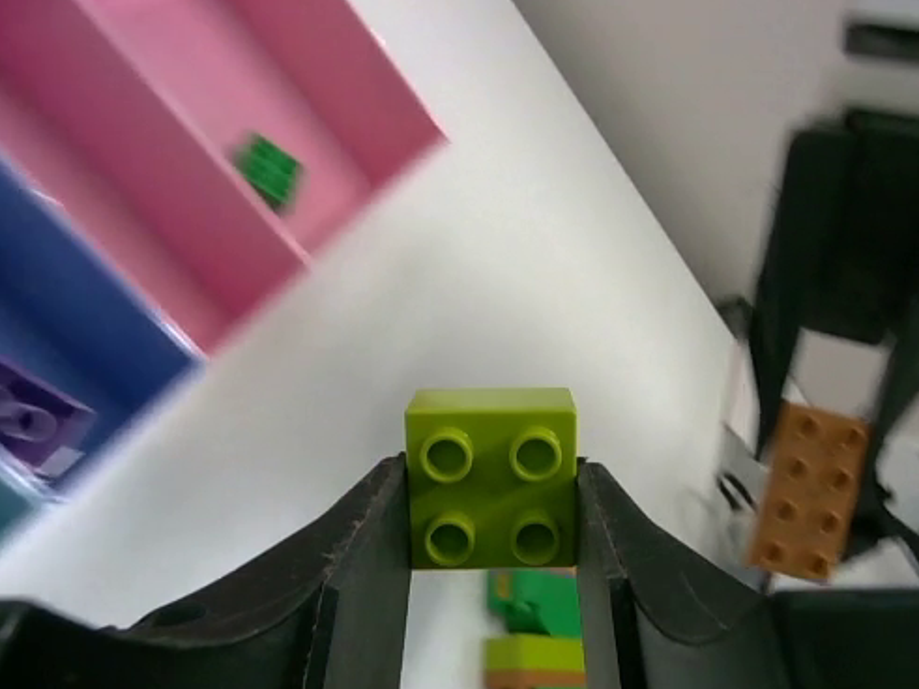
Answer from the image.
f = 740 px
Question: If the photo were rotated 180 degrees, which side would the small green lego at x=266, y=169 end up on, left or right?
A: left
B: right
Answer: B: right

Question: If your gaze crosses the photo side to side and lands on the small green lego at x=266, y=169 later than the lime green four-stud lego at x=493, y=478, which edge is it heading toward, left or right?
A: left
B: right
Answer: A: left

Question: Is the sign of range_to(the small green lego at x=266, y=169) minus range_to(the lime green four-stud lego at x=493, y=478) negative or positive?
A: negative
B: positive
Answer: B: positive

